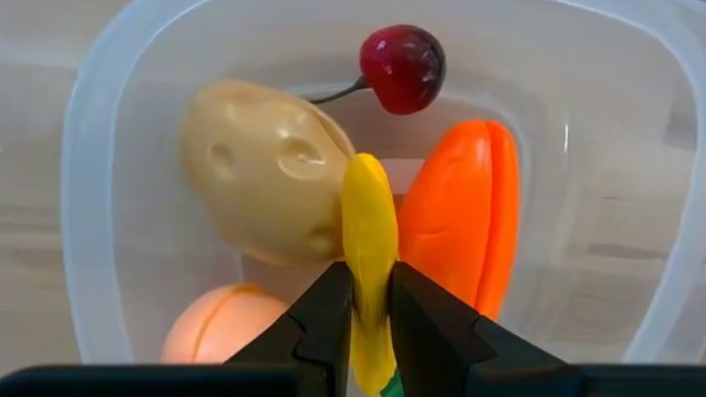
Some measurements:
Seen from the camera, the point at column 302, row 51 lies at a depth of 0.133m.
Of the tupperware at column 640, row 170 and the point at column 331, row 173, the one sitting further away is the tupperware at column 640, row 170.
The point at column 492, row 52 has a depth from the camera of 0.139m.
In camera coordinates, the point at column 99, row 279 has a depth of 0.152m.
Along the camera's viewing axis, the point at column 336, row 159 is 0.099m out.
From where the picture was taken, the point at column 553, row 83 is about 0.145m away.
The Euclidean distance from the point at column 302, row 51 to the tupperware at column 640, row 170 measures 0.134m.
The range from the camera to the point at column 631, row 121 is 0.152m.
